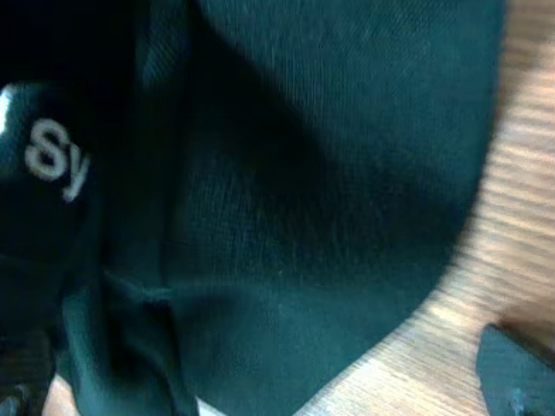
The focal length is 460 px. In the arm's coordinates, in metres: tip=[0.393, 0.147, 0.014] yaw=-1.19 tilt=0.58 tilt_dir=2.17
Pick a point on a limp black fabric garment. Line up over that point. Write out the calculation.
Limp black fabric garment: at (170, 105)
Spot straight below the gripper: (317, 289)
Offset right in the picture ≈ -0.038 m
Offset up in the picture ≈ 0.039 m
Picture right, in the arm's axes = (cos(yaw), sin(yaw)) = (cos(-1.19), sin(-1.19)) = (0.372, -0.928)
Picture up, in the arm's axes = (-sin(yaw), cos(yaw)) = (0.928, 0.372)
Move = offset right * picture right + offset up * picture up = -0.038 * (0.372, -0.928) + 0.039 * (0.928, 0.372) = (0.022, 0.050) m
Target = tip + move = (0.393, 0.147) + (0.022, 0.050) = (0.415, 0.197) m
Distance to move = sqrt(0.022^2 + 0.050^2) = 0.055 m
Lined up to begin with (within 0.02 m)? 0.055 >= 0.02, so no
